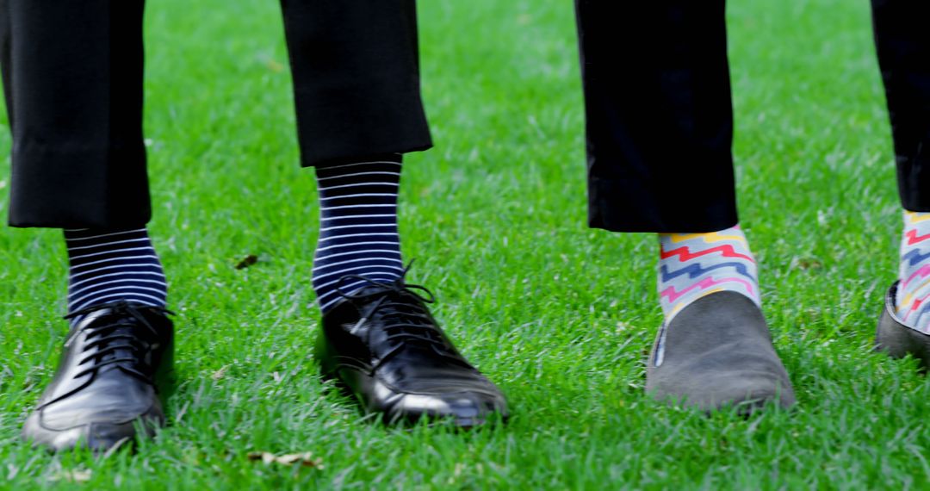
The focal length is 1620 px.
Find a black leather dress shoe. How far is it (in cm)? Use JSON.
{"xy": [403, 358], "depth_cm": 128.0}
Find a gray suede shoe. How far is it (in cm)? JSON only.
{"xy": [718, 358], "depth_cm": 130.2}
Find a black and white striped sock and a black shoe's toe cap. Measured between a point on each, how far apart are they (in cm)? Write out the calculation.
Black and white striped sock: pixel (357, 226), depth ~ 135.6 cm
Black shoe's toe cap: pixel (89, 431), depth ~ 119.3 cm
Offset across the image ~ 24.1 cm
Depth offset = 135.6 - 119.3 = 16.3 cm
Total distance = sqrt(offset across the image**2 + depth offset**2) = sqrt(24.1**2 + 16.3**2) = 29.1 cm
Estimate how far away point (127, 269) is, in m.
1.348
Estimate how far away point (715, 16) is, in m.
1.306
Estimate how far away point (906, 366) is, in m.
1.356
